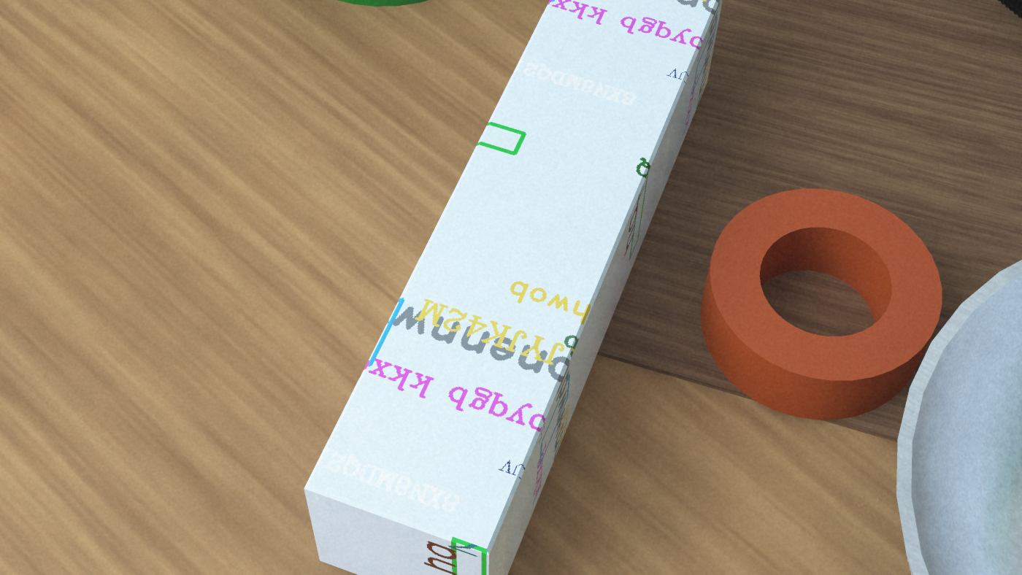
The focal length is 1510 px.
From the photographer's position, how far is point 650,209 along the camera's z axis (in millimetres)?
388

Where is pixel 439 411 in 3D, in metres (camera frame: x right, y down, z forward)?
(-0.015, 0.027, 0.321)

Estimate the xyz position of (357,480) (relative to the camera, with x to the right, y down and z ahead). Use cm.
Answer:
(-3.2, 4.0, 31.2)

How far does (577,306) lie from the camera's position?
0.337m

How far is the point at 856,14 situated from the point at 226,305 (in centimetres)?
20.1

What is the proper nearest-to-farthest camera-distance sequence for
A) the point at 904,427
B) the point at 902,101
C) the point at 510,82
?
1. the point at 904,427
2. the point at 510,82
3. the point at 902,101

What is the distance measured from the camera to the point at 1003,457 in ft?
1.141

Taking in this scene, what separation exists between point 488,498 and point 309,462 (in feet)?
0.214

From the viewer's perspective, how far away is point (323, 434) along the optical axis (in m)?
0.363

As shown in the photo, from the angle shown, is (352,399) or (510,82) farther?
(510,82)

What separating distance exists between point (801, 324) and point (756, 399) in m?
0.026

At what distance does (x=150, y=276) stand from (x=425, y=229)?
72mm

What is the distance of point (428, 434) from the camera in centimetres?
31.8

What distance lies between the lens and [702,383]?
0.372 metres

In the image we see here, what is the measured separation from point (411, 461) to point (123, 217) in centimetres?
12.9

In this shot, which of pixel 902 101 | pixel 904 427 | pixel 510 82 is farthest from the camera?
pixel 902 101

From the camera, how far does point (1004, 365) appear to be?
1.134 feet

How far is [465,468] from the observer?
314 millimetres

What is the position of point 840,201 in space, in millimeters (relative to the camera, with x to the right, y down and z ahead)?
(83, -22, 379)

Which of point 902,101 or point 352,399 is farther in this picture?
point 902,101

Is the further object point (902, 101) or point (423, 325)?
point (902, 101)

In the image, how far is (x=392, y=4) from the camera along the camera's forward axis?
0.441 m
